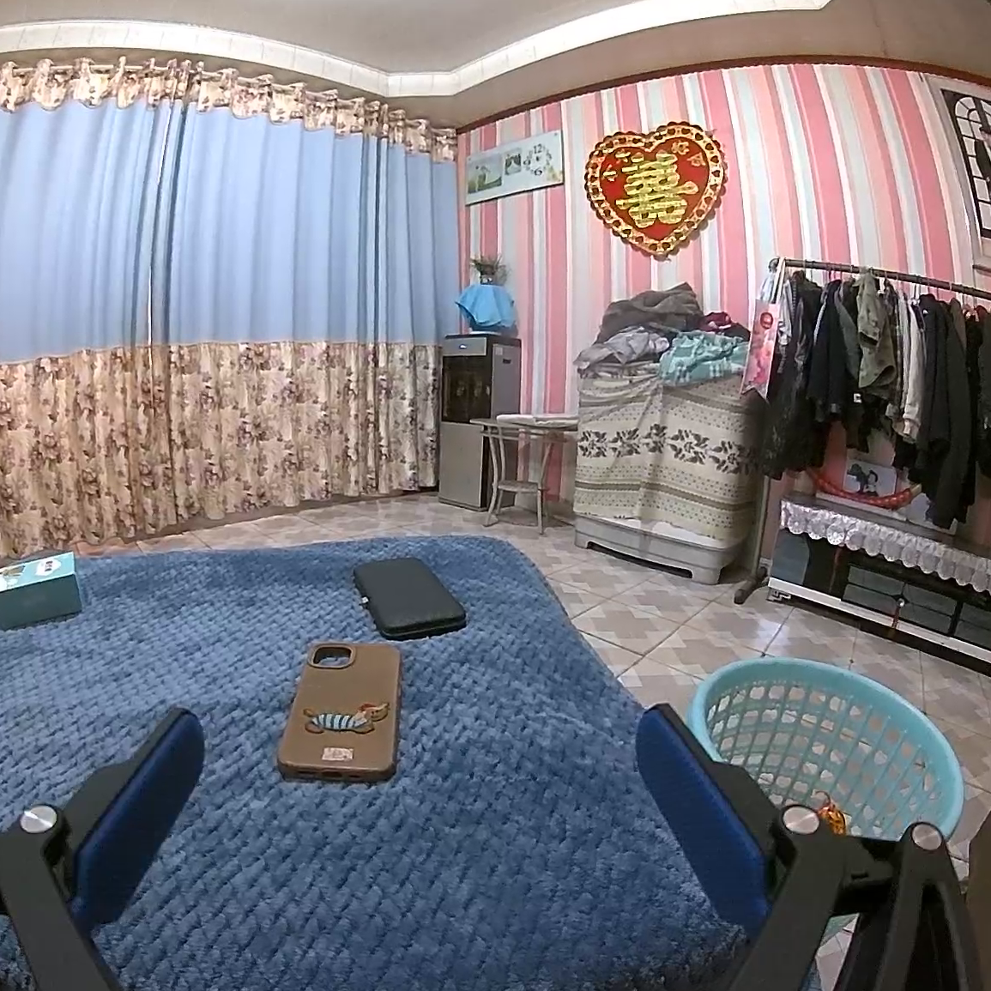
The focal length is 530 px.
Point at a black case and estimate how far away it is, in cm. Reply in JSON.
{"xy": [408, 598], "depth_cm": 51.6}
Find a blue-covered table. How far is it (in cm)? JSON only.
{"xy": [261, 849], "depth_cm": 23.8}
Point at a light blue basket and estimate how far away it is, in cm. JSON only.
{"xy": [831, 746], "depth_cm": 36.0}
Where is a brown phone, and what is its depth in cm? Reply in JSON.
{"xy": [342, 712], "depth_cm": 34.8}
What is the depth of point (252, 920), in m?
0.195
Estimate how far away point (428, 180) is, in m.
2.804
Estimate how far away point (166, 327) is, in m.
2.181
